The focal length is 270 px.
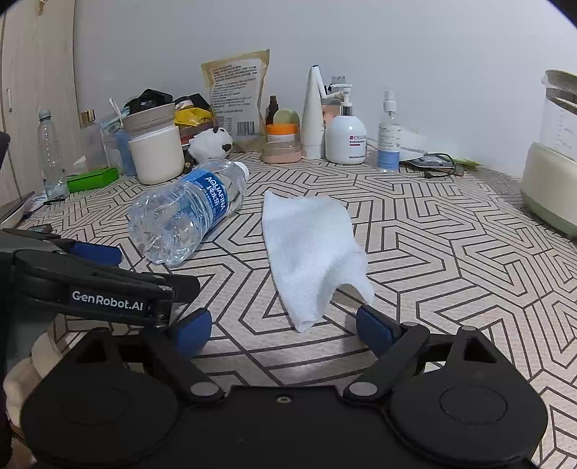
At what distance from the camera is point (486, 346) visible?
0.219ft

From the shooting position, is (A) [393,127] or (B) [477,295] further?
(A) [393,127]

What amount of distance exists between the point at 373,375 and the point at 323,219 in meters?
0.184

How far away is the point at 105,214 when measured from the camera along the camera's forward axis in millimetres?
332

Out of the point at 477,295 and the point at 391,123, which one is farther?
the point at 391,123

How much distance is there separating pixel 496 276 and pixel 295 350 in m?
0.176

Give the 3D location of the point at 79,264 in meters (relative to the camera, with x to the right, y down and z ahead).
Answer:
(-0.094, 0.006, 0.098)

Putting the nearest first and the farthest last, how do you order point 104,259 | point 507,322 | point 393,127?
1. point 507,322
2. point 104,259
3. point 393,127

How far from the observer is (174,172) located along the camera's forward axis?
1.399 feet

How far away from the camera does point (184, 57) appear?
23.58 inches

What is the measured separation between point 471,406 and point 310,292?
0.137 meters

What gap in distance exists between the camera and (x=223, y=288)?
0.609 feet

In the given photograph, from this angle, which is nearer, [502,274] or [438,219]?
[502,274]

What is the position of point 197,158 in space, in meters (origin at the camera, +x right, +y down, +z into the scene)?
(-0.160, -0.174, 0.468)

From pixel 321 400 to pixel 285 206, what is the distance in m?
0.240

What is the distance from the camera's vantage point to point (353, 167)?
1.373 ft

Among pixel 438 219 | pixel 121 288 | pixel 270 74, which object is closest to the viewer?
pixel 121 288

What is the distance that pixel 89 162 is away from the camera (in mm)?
513

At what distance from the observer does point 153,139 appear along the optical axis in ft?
1.222

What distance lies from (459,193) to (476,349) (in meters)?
0.337

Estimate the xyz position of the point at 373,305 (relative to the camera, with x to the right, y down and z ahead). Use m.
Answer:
(0.059, 0.035, 0.165)

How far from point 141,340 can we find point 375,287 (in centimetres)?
15.1

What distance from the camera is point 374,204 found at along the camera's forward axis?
0.969 ft
